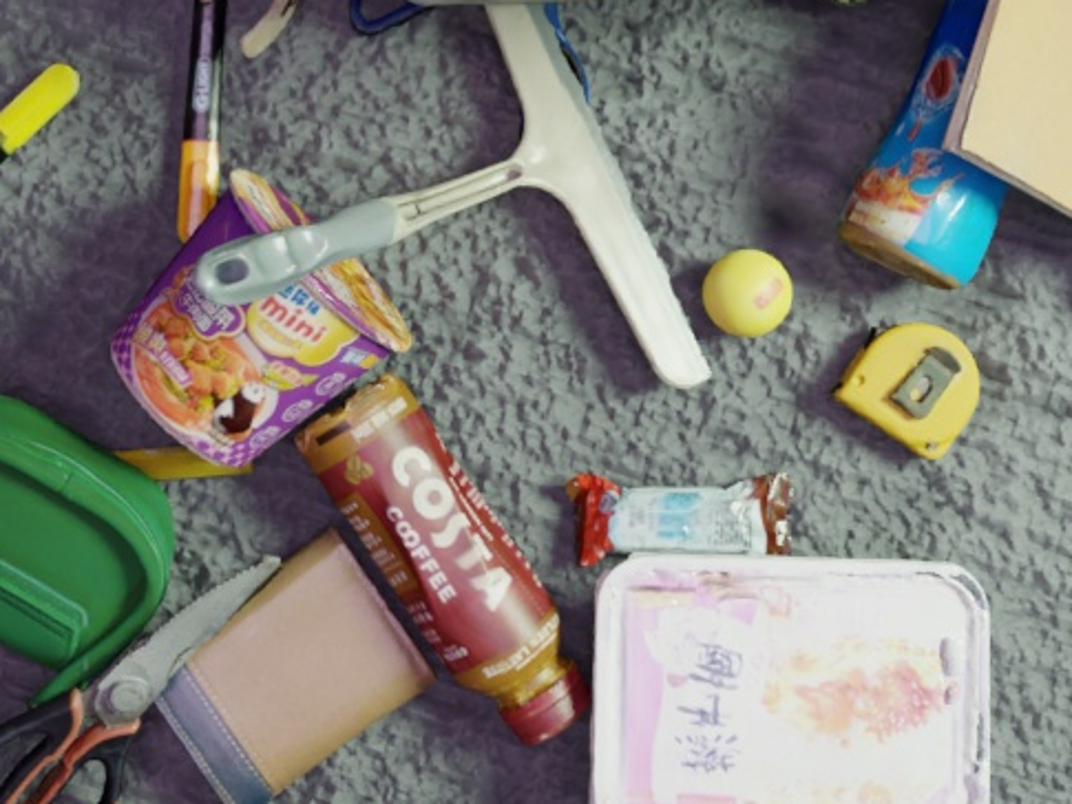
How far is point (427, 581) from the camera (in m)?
0.891
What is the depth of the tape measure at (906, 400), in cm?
93.2
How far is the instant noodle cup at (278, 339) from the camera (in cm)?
90.7
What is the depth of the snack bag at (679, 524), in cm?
93.3
